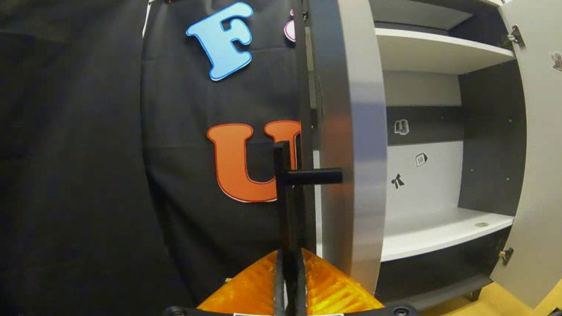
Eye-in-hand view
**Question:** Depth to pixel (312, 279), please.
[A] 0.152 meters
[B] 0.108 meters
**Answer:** [B]

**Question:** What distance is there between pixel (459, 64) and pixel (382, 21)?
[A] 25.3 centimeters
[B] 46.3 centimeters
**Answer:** [A]

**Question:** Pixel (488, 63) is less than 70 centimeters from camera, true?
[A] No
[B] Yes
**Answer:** [B]

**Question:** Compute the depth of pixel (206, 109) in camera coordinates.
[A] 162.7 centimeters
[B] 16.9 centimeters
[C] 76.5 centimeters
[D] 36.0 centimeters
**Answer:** [C]

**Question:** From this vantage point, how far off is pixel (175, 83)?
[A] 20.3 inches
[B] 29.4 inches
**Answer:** [B]

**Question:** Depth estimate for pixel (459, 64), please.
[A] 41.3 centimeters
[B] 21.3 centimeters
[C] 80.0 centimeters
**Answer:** [A]

